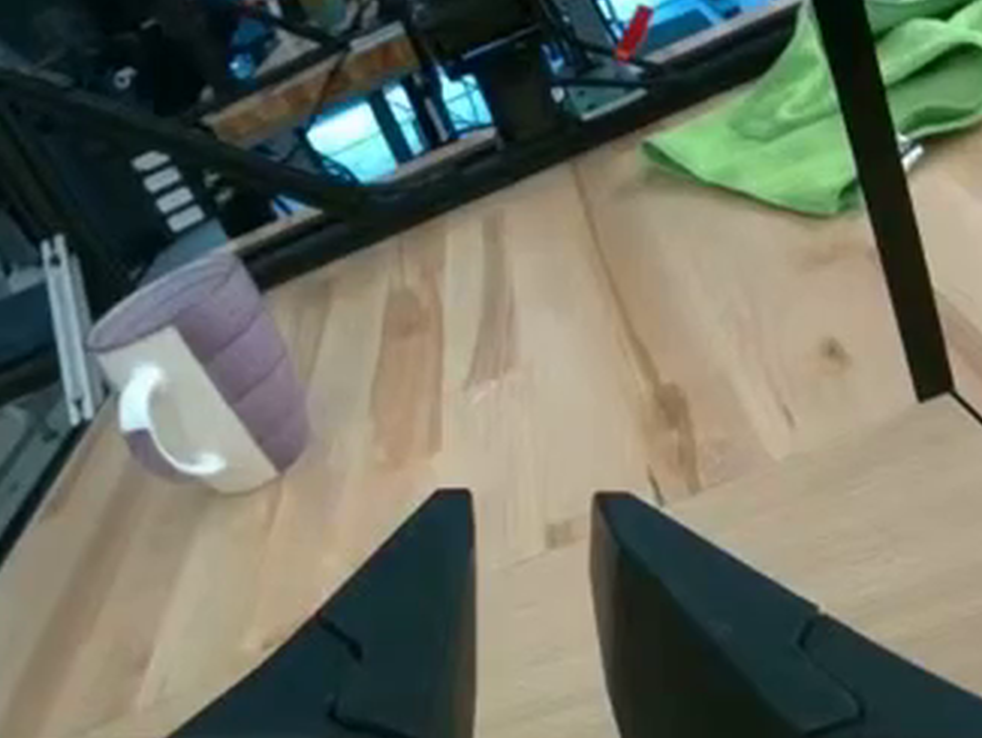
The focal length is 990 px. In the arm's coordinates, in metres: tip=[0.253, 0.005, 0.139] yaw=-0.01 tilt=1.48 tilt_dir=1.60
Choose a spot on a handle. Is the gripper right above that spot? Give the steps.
Handle: at (149, 381)
Going straight down, the gripper lands: below the image
Error right in the image ≈ -0.196 m
Error up in the image ≈ 0.308 m
Image right, in the arm's axes = (cos(yaw), sin(yaw)) = (cos(-0.01), sin(-0.01)) = (1.000, -0.010)
Image up, in the arm's axes = (-sin(yaw), cos(yaw)) = (0.010, 1.000)
Move = error right · image right + error up · image up = -0.196 · (1.000, -0.010) + 0.308 · (0.010, 1.000) = (-0.193, 0.310) m
Target = tip + move = (0.253, 0.005) + (-0.193, 0.310) = (0.060, 0.315) m
Distance to move = √((-0.193)² + 0.310²) = 0.365 m
Lined up (within 0.02 m)? 0.365 ≥ 0.02, so no
